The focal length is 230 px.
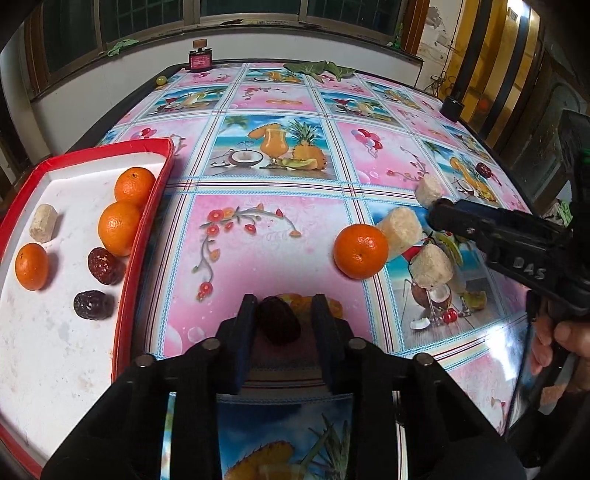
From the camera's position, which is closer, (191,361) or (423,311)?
(191,361)

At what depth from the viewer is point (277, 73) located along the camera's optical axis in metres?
0.41

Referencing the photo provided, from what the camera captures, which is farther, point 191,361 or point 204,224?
point 204,224

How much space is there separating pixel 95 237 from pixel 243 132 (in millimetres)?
192

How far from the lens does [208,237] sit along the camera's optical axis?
155 millimetres

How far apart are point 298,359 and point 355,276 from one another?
0.06 meters

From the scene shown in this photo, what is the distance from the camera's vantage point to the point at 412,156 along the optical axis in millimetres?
251

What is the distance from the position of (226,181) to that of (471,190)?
1.051 feet

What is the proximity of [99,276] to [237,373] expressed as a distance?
113 mm

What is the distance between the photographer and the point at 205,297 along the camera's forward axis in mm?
130

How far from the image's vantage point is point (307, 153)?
0.22 m

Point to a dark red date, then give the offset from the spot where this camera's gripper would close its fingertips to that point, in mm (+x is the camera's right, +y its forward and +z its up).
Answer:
[277, 320], offset (-3, -16, -7)

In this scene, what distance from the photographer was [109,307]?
108 mm

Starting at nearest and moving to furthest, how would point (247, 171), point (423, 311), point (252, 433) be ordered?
1. point (252, 433)
2. point (423, 311)
3. point (247, 171)

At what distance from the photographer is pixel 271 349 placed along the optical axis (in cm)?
11.6

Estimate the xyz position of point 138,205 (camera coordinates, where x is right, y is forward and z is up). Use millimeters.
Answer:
(-107, 142, 27)

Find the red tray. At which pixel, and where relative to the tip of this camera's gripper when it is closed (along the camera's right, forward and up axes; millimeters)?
(142, 236), offset (-87, -9, 38)

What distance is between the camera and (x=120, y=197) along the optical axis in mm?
135

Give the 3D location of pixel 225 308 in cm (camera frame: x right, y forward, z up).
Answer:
(-3.5, 12.7, -3.9)
